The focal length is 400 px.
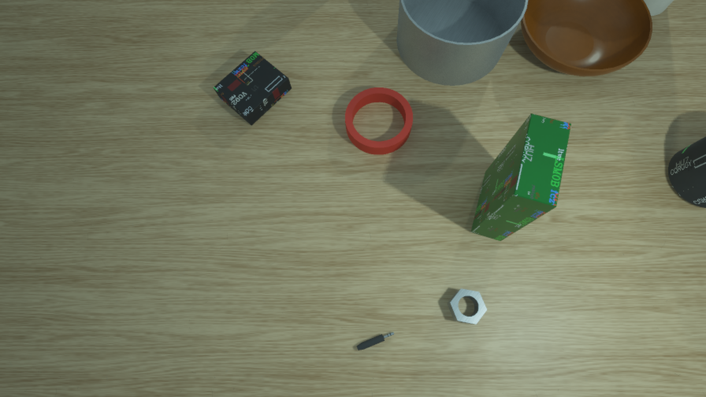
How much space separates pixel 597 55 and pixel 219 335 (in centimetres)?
67.1

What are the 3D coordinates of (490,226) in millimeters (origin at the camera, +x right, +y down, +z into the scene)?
(167, 34, 480)

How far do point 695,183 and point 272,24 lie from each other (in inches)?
25.08

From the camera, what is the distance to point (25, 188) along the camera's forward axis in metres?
0.569

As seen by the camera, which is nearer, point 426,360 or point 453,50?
point 426,360

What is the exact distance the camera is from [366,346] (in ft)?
1.583

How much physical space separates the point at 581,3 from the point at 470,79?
0.730 ft

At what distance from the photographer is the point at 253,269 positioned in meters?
0.523

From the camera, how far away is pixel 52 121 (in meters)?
0.600

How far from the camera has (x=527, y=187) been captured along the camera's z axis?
0.375 metres

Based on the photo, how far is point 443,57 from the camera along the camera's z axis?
53.8 centimetres

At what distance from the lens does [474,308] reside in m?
0.498

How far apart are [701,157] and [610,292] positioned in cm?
19.7

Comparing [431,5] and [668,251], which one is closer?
[668,251]

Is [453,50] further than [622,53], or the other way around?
[622,53]

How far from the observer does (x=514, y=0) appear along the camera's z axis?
1.840 ft

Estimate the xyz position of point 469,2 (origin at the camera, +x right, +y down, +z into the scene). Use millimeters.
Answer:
(187, -315, 637)
